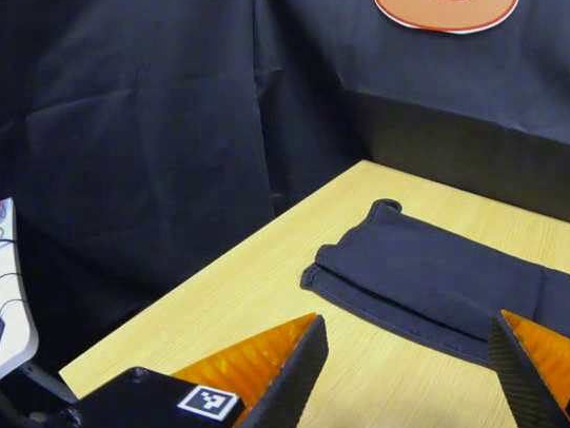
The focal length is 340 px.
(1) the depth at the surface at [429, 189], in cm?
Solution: ~58.3 centimetres
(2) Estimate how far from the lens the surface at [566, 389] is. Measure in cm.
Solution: ~6.0 centimetres
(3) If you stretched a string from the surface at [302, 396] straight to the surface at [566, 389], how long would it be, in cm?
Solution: ~9.2 centimetres
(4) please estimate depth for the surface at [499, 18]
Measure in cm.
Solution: ~33.7 centimetres
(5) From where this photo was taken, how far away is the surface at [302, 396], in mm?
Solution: ~114 millimetres
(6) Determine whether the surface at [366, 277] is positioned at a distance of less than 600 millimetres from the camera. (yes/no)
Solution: Yes
